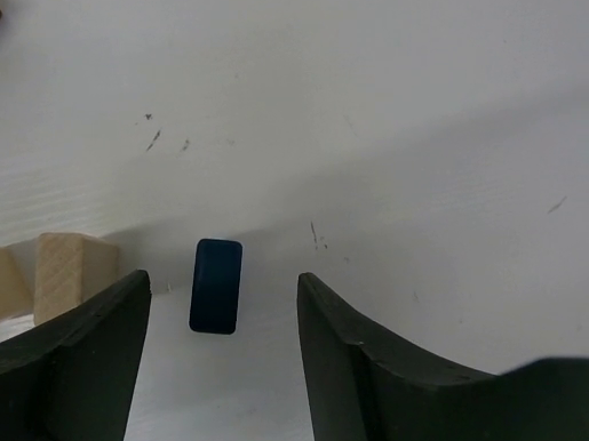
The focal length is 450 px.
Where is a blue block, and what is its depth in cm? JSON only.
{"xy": [215, 285], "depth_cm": 14.2}
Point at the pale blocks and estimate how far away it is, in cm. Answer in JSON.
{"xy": [72, 275], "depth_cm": 13.9}
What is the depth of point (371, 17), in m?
0.220
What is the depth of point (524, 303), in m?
0.212
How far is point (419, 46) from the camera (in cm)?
22.0
